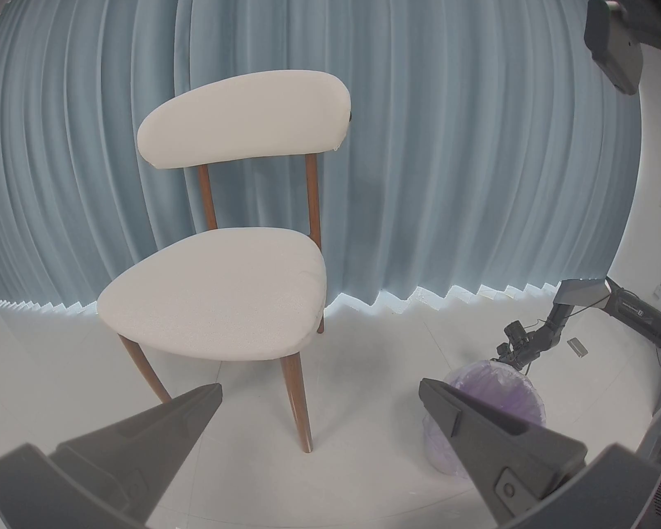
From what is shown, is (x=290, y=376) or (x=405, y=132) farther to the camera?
(x=405, y=132)

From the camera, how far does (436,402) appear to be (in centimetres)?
7.5

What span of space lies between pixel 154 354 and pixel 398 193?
43.41 inches

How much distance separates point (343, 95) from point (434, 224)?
2.230 feet

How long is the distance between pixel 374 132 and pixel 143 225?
2.757ft

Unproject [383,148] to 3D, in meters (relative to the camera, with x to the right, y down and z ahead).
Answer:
(0.163, -0.352, 0.598)

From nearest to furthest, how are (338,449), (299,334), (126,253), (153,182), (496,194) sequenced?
(299,334) < (338,449) < (153,182) < (126,253) < (496,194)

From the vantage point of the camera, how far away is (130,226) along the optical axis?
57.0 cm

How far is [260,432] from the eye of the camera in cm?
44.7

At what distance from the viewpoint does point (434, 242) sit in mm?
880

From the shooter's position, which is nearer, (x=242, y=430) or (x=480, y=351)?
(x=242, y=430)

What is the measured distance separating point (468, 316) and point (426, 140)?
772 mm

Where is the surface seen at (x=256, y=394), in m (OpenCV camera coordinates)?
(-0.219, 0.388, 0.549)

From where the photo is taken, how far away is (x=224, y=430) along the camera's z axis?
435 mm

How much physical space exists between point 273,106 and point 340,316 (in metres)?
0.765

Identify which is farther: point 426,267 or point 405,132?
point 426,267

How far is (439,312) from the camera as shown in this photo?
0.915m

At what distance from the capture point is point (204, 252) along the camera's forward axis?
1.245ft

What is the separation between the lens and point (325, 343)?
0.750m

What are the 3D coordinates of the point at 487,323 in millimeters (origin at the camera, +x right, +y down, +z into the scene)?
(732, 260, 843)

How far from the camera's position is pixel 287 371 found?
258 mm

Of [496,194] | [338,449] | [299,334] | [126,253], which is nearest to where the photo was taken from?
[299,334]

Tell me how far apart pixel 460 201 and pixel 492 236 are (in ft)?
0.842
